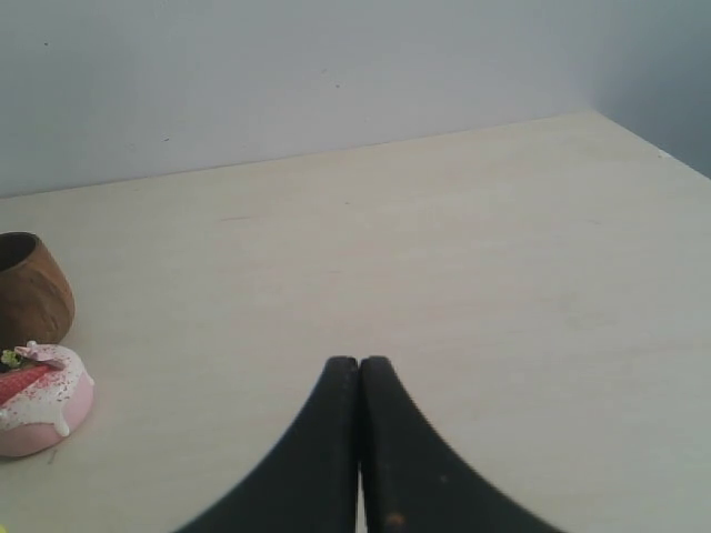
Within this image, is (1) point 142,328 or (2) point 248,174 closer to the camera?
(1) point 142,328

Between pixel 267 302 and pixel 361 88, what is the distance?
320 mm

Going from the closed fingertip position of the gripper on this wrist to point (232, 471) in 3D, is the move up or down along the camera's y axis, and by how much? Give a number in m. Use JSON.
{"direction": "down", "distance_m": 0.093}

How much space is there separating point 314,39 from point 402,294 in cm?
32.9

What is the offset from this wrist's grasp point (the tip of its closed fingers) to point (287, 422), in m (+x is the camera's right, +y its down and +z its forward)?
(-0.042, 0.074, 0.214)

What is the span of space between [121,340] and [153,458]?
12.0 cm

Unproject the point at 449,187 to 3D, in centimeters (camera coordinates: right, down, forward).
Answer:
(10.0, -6.1, 57.1)

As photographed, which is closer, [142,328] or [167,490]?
[167,490]

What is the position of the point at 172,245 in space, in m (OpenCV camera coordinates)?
(-0.172, 0.000, 0.522)

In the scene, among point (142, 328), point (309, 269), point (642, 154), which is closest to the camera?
point (142, 328)

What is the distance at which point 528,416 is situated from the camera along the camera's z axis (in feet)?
1.055

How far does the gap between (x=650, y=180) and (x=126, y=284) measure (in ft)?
1.652

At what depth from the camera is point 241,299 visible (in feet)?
1.449

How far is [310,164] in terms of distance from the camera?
2.139 ft

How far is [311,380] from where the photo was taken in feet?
1.184

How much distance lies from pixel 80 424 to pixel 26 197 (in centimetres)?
40.3

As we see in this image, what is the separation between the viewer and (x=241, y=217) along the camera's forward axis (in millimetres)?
558

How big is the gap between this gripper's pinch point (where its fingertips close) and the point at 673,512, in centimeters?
23.4

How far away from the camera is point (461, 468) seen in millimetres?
76

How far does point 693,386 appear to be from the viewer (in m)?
0.330

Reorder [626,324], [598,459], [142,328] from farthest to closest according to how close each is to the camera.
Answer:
[142,328]
[626,324]
[598,459]

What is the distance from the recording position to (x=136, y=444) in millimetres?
331

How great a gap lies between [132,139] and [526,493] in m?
0.557

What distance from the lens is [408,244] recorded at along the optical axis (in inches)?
19.12

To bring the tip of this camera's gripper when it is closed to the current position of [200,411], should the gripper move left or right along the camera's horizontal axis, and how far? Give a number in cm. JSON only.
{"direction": "left", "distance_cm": 9.8}

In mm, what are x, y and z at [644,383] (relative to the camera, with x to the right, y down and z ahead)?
(176, 84, 335)

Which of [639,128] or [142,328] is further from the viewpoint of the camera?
[639,128]
